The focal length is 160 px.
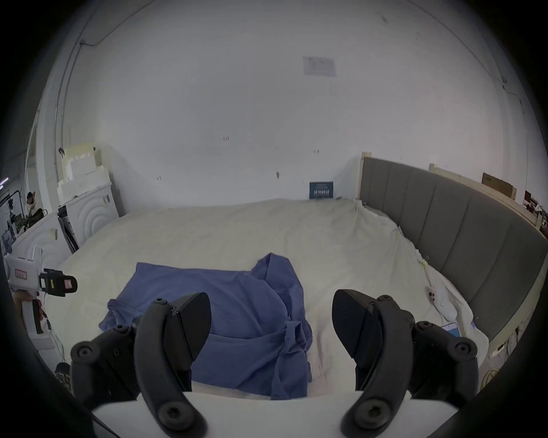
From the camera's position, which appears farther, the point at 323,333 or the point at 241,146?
the point at 241,146

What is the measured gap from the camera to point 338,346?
0.867ft

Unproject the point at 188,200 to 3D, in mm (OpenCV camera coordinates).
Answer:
(-693, -157, 1185)

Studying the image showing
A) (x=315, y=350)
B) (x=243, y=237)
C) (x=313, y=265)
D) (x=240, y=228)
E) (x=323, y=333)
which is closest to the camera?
(x=315, y=350)

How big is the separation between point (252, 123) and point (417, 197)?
102.4 centimetres

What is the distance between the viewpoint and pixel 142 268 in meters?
0.48

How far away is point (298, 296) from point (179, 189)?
120.9cm

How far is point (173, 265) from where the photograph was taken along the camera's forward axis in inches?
20.40

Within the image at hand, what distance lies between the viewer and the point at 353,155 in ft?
3.38

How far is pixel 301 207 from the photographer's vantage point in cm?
96.7

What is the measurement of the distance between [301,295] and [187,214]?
91.6cm

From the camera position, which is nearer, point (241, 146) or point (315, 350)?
point (315, 350)

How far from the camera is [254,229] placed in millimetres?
750

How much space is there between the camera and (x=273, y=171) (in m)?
1.10

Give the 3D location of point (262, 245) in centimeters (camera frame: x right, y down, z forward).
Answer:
(-4.6, 10.2, 62.6)

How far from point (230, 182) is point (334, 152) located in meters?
0.78

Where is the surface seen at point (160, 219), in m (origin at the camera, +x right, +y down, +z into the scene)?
(-0.770, 0.001, 0.926)

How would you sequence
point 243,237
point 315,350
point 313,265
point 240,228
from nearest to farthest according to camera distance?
point 315,350, point 313,265, point 243,237, point 240,228

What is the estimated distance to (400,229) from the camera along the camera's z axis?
1.875ft

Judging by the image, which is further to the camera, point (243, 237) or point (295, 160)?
point (295, 160)

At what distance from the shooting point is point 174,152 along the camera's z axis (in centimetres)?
103.0

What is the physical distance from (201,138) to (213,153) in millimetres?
147

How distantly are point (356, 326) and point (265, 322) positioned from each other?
1.056 ft
